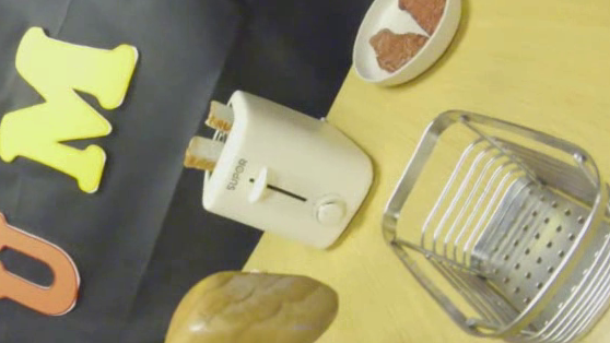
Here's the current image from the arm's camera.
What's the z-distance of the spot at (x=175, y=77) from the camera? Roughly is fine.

61 centimetres.

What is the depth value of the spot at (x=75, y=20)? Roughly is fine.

54 centimetres.

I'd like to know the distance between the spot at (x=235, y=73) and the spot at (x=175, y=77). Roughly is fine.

11 centimetres.

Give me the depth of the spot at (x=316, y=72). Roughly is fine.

64 centimetres.

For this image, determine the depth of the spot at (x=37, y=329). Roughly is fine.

73 centimetres.

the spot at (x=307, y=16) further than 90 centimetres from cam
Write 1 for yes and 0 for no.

0

